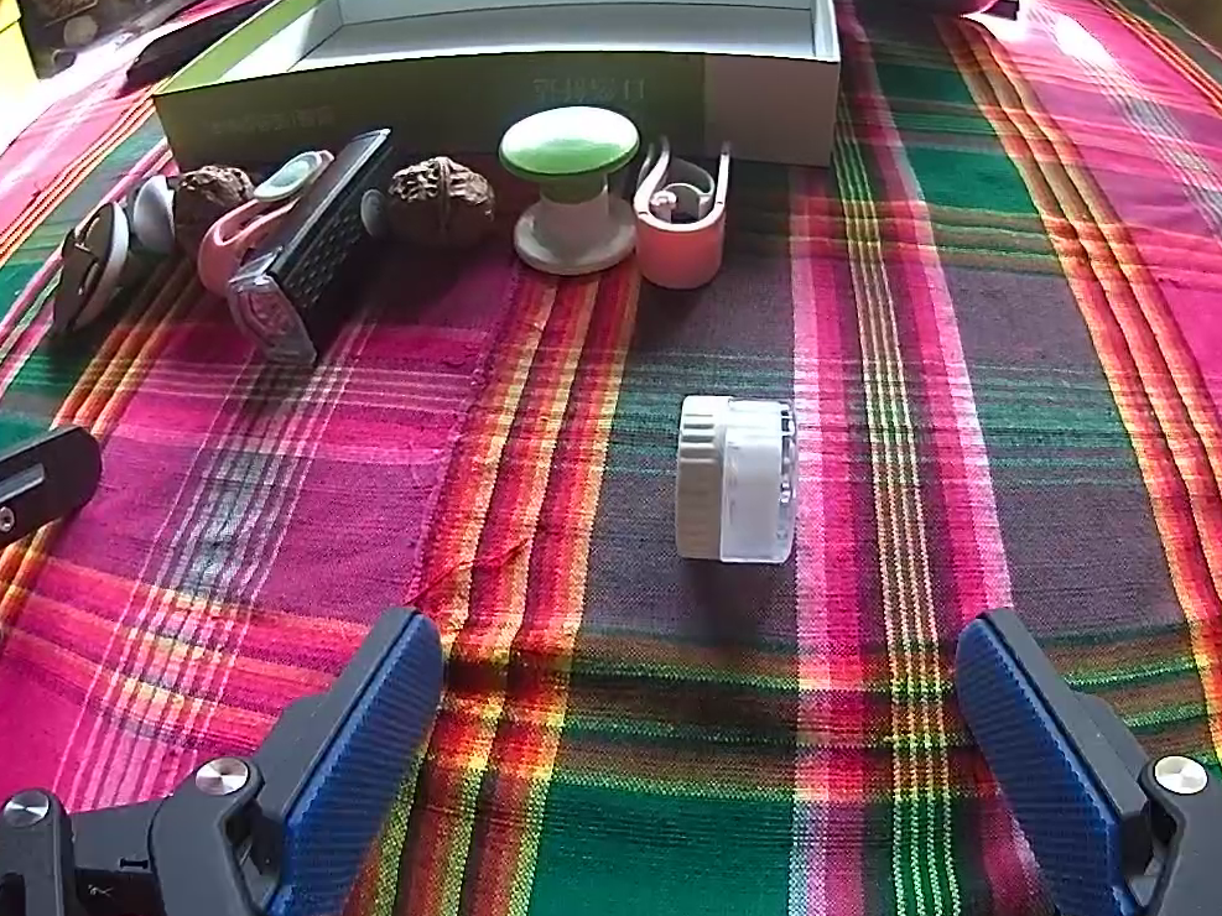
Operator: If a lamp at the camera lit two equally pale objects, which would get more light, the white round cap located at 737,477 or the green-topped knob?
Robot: the white round cap
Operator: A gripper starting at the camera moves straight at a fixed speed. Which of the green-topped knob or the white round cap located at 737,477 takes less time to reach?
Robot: the white round cap
